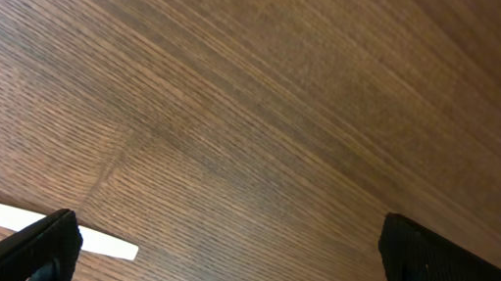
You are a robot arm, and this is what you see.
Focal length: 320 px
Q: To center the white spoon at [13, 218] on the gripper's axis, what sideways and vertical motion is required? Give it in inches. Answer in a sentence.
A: It's 4.2 inches to the left and 1.6 inches down in the gripper's frame.
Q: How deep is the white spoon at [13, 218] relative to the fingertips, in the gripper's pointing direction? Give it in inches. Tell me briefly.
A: 1.8 inches from the fingertips.
